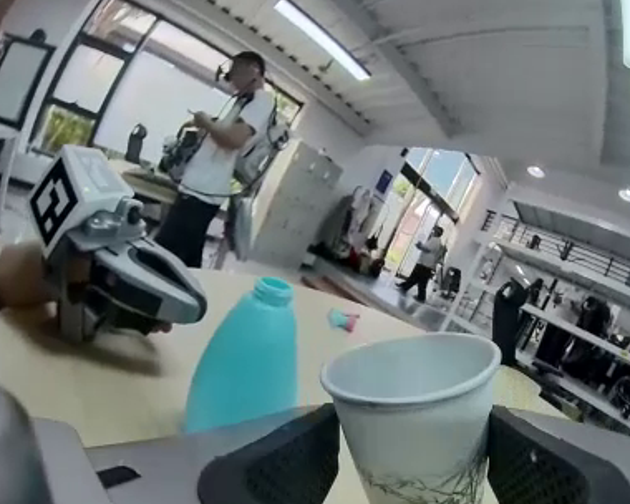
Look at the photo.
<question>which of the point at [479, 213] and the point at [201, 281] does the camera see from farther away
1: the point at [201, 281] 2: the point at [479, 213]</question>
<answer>2: the point at [479, 213]</answer>
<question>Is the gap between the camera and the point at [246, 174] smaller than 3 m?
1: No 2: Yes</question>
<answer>2: Yes</answer>
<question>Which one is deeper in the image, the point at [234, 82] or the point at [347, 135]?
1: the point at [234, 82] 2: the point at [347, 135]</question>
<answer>2: the point at [347, 135]</answer>
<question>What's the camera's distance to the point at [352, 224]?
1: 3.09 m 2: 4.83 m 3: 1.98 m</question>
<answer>2: 4.83 m</answer>
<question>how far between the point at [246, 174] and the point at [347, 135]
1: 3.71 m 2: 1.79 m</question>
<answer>1: 3.71 m</answer>
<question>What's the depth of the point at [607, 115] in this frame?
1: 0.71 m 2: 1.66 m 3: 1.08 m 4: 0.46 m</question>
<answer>3: 1.08 m</answer>
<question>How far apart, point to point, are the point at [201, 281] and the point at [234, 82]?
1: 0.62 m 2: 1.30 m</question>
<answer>2: 1.30 m</answer>
